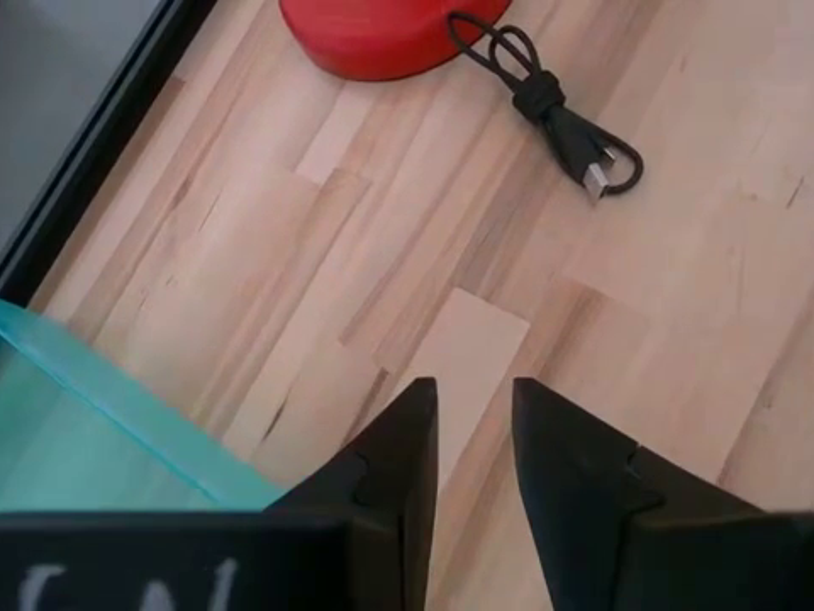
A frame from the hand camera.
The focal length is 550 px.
Forward distance along the gripper's axis, fingertips to the translucent teal plastic bin at (0, 408)? A rough figure will do. Spell it out. One hundred ninety-four millimetres
Determine which is closer to the fingertips between the desk lamp at (382, 36) and the silver plug at (551, 109). The silver plug
How far must the arm move sideways so the gripper is aligned with the translucent teal plastic bin at (0, 408)? A rough figure will do. Spell it out. Left: two hundred seventy-two millimetres
Up or down in the image to point at the translucent teal plastic bin at (0, 408)? Down
